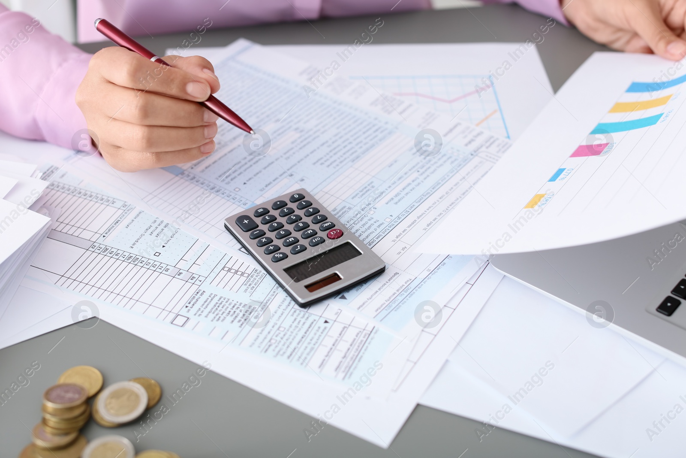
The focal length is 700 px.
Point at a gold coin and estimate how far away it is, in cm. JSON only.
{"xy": [68, 421], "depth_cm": 34.5}
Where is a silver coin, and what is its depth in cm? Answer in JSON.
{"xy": [122, 401], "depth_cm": 35.6}
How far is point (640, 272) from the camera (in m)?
0.40
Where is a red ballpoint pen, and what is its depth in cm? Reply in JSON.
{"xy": [149, 55], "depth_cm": 45.8}
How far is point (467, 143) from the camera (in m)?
0.53
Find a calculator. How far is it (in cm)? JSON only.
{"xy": [303, 247], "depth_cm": 41.8}
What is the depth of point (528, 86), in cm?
59.5
